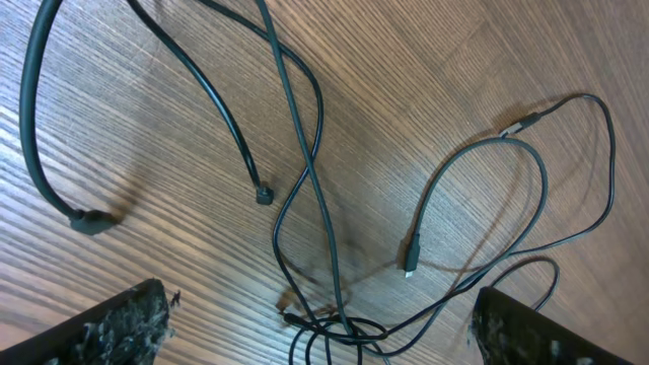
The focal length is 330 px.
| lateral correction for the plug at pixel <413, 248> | right |
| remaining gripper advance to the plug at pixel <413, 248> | 151mm |
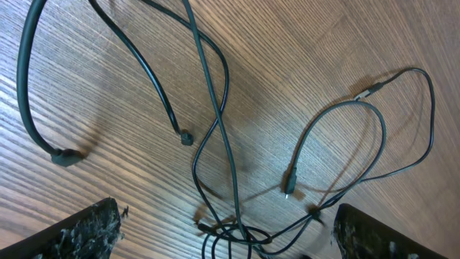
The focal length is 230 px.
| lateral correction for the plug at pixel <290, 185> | right |
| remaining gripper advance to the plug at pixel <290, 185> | 150mm |
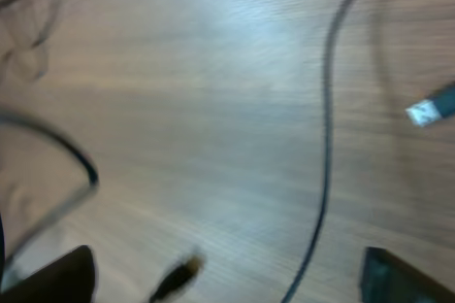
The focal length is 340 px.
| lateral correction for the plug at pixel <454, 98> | right |
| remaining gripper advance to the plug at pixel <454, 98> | 107mm |
